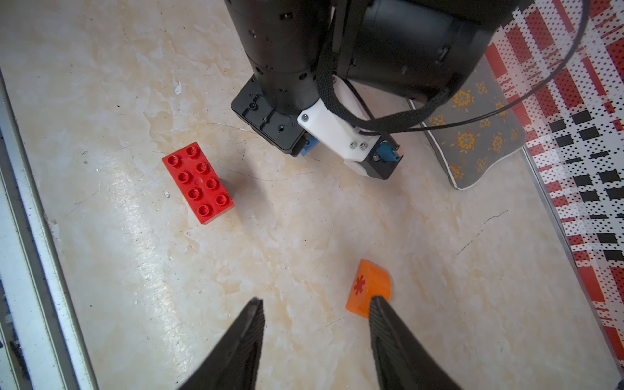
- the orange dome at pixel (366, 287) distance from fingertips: 19.3 centimetres
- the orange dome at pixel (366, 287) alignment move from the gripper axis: right: 6.2 centimetres; down: 12.9 centimetres
